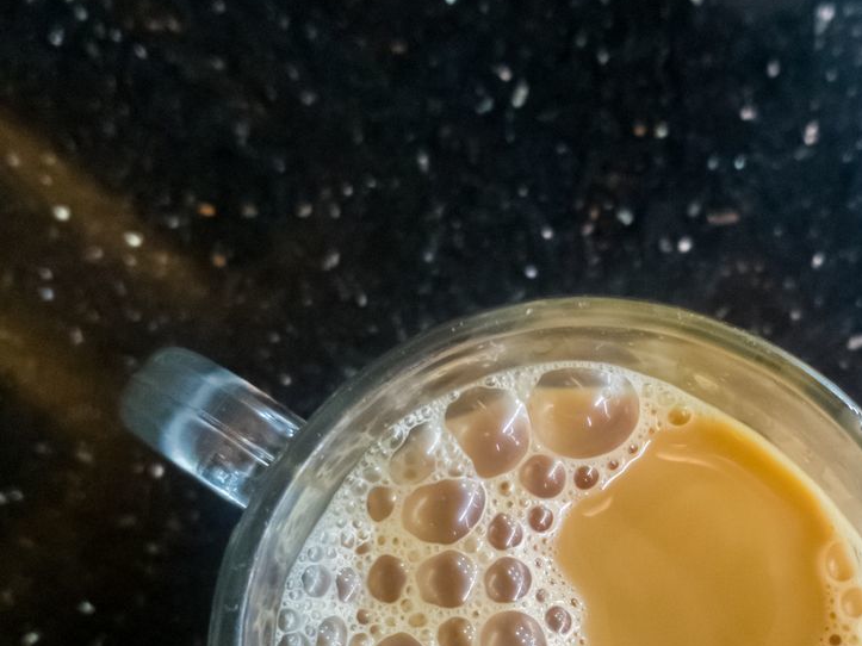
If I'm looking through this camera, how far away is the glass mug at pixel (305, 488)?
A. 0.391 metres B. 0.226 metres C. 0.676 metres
B. 0.226 metres

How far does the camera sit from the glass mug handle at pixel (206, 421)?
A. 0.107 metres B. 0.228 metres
B. 0.228 metres

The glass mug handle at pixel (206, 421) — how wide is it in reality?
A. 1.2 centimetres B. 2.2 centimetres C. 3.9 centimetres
A. 1.2 centimetres

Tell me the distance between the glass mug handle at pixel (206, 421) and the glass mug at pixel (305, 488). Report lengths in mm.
14 millimetres

